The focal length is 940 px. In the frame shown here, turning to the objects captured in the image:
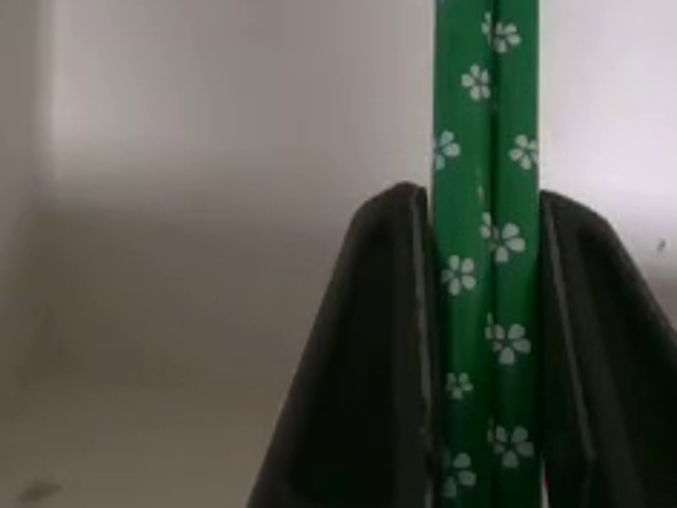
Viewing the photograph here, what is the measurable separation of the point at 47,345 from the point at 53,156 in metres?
0.06

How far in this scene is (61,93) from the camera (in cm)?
29.5

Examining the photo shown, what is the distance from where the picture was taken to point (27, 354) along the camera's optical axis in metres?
0.29

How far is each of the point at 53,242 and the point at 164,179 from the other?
42mm

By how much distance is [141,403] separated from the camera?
0.941 feet

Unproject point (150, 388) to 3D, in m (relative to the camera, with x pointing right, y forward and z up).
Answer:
(-0.058, 0.297, -0.042)

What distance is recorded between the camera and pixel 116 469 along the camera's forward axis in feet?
0.83

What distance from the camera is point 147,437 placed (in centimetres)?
27.0

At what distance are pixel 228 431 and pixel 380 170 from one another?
0.09m

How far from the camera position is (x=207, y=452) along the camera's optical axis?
26.6 centimetres

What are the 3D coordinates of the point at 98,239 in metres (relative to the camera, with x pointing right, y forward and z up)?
(-0.077, 0.309, 0.005)

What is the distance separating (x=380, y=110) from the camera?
0.944 feet

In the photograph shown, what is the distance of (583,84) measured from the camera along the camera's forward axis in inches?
10.80

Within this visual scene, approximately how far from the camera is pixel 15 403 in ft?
0.92

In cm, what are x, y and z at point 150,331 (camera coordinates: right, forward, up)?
(-6.2, 31.6, -2.6)
